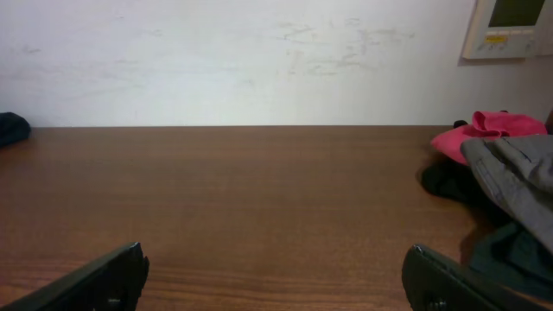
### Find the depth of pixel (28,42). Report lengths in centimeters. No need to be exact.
57 centimeters.

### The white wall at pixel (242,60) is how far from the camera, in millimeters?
Estimated at 570 millimeters.

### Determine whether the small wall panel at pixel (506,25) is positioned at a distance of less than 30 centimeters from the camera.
Nope.

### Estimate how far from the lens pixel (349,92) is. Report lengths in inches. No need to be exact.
Maybe 23 inches.

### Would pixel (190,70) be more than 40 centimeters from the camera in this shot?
Yep.

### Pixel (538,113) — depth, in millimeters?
593 millimeters.

